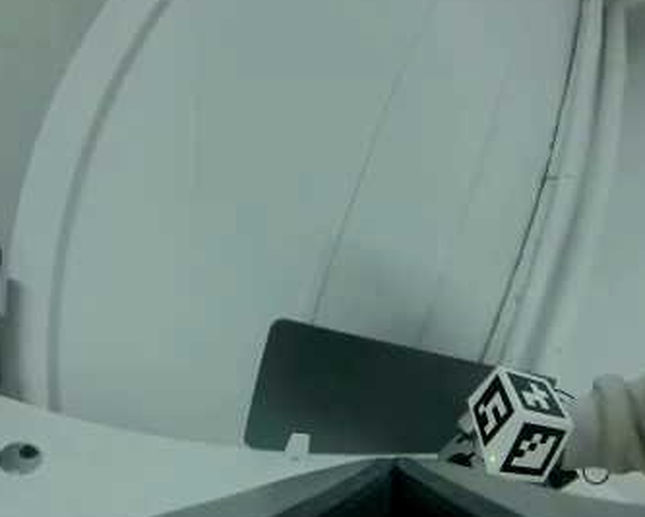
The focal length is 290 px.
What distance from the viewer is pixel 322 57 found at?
543mm

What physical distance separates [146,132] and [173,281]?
0.851ft

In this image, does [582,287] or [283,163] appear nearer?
[283,163]

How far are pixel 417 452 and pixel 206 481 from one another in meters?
0.457

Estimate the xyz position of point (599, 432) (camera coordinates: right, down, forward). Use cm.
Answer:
(26.8, 16.3, 17.0)

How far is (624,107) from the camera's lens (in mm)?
857

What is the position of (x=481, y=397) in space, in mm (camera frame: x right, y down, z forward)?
(151, 133, 232)

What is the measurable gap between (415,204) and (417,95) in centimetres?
24.2

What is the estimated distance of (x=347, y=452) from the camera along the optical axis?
1.639 ft

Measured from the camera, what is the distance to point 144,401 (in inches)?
20.11

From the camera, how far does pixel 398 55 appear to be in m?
0.578

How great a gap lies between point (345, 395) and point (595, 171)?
3.517 ft

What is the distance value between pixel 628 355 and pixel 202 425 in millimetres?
1278

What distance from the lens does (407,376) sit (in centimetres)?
51.3

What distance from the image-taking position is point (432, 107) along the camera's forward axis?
23.98 inches

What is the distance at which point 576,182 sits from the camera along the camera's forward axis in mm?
631

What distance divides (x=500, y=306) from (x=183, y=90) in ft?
2.896

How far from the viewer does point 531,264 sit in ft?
2.158

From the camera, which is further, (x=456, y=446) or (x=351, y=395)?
(x=351, y=395)

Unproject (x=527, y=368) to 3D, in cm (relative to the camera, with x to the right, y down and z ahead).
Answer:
(63.2, 32.8, 71.5)

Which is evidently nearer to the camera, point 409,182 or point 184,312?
point 184,312
